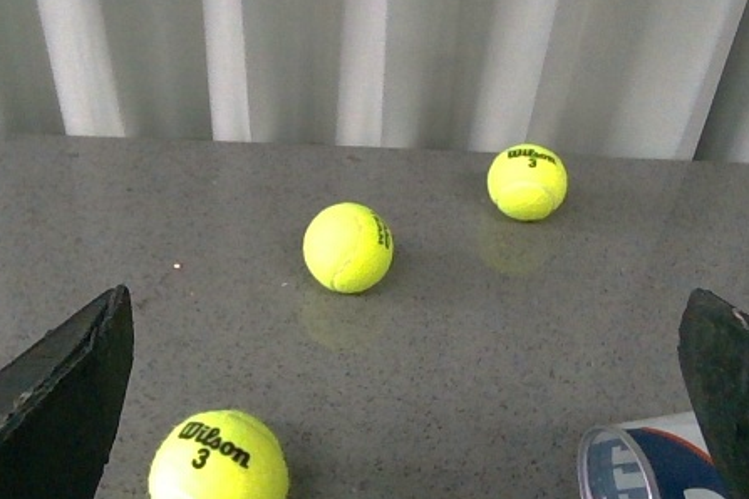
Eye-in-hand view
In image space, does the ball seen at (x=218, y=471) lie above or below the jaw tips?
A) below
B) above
A) below
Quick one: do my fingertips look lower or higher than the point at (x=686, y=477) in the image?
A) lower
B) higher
B) higher
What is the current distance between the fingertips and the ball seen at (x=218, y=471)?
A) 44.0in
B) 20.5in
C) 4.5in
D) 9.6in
D) 9.6in
